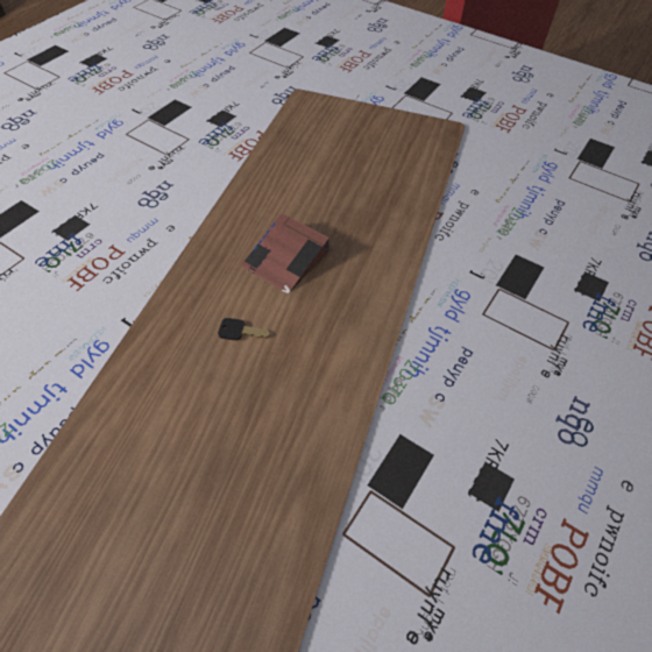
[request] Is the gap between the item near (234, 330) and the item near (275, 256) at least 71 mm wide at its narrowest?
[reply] No
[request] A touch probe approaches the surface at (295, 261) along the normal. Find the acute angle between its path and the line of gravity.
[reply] ~17 degrees
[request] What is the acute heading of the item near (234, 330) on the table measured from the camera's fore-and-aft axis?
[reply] ~81 degrees
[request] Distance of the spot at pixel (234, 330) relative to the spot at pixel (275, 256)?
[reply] ~88 mm
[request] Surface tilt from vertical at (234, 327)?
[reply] ~90 degrees
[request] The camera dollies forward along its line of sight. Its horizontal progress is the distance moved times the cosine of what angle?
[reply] ~55 degrees
